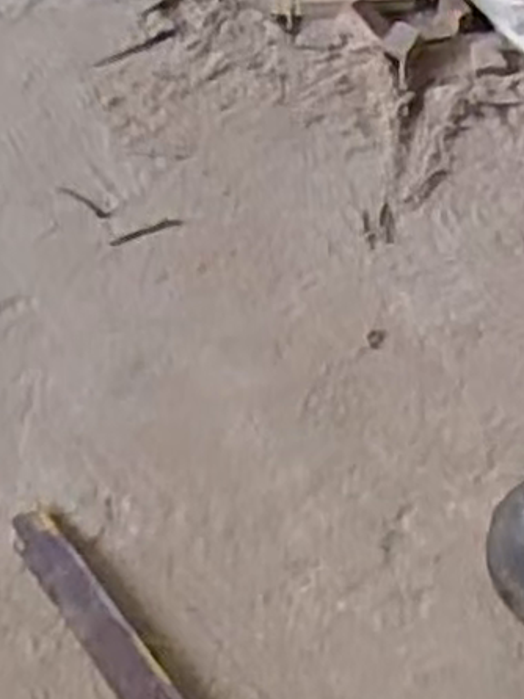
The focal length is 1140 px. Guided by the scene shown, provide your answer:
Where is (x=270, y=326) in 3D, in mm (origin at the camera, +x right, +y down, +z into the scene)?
(7, -17, 820)

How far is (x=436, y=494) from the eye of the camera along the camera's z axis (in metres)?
0.744

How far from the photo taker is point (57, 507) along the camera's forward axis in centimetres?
77.3

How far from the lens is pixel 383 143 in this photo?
2.954 feet

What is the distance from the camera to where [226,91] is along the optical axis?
3.133 ft

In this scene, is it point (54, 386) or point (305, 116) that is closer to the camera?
point (54, 386)

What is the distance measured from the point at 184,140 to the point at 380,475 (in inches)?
13.32

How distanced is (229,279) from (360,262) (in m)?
0.097

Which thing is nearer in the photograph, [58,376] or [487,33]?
[58,376]

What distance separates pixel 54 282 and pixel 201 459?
0.635 feet

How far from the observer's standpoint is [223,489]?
2.507ft

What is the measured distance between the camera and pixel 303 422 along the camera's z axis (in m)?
0.787

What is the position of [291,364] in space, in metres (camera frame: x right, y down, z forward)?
(0.021, 0.010, 0.806)

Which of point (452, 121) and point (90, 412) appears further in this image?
point (452, 121)

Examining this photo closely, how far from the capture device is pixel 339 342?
0.810 meters

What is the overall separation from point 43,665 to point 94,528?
0.303 ft

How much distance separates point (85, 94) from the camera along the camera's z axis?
3.182 feet

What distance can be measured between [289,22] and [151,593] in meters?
0.507

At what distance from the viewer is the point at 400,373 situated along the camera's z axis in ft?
2.605

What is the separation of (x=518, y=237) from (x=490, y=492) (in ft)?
0.694

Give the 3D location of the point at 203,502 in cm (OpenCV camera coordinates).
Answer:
(-3.8, 10.1, 75.9)
